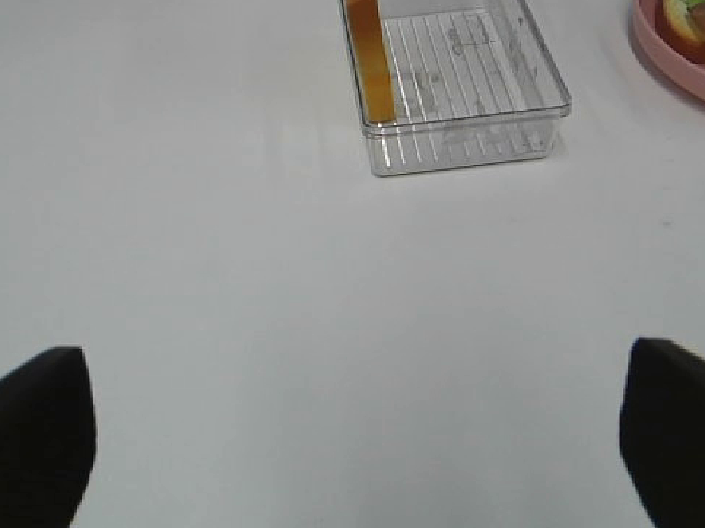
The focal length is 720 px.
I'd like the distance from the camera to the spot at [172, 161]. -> around 49.7 centimetres
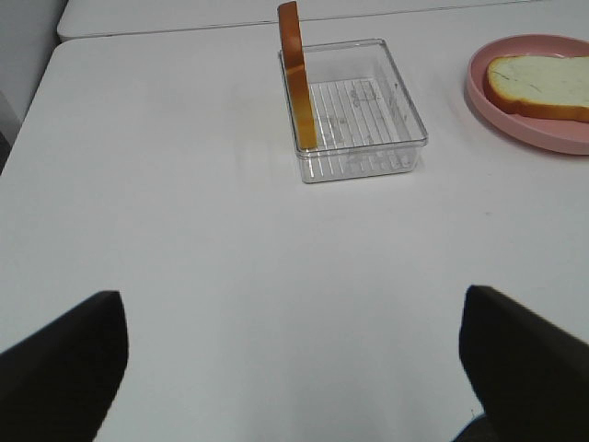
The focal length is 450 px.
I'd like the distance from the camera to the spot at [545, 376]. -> around 8.6 centimetres
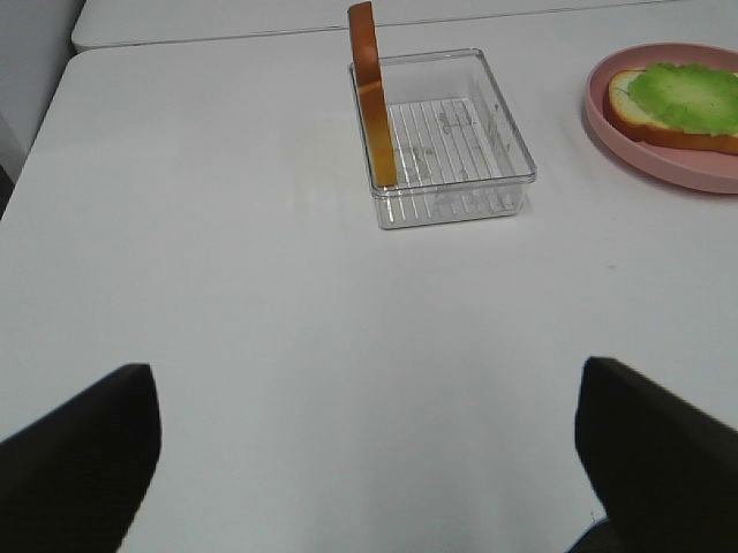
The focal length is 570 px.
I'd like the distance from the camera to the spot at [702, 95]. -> around 53.9 centimetres
